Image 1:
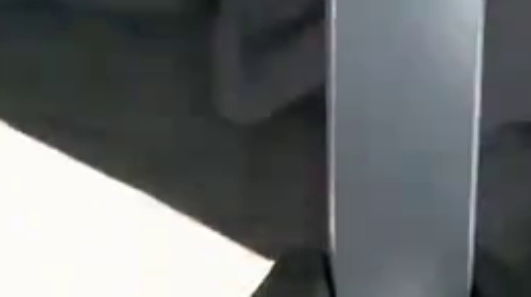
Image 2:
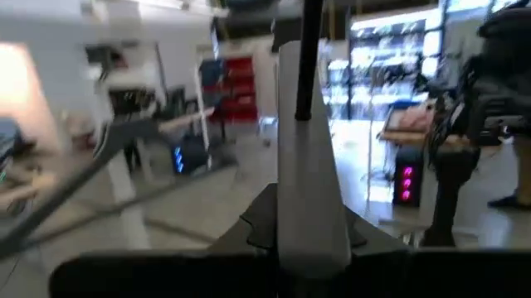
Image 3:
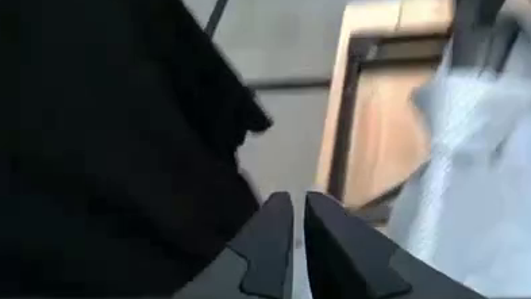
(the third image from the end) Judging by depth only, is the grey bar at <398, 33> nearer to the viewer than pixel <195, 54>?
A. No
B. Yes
B.
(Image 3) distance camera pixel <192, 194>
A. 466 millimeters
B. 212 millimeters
A.
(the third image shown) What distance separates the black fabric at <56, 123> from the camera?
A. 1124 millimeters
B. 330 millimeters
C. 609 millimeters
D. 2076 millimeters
B.
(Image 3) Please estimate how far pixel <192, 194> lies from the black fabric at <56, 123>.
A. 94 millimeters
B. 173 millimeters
B.
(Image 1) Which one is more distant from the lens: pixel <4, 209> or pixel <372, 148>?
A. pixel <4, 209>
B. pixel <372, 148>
A.
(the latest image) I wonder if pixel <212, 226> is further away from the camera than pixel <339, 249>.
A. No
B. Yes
B.
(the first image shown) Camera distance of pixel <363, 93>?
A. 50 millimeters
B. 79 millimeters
B.
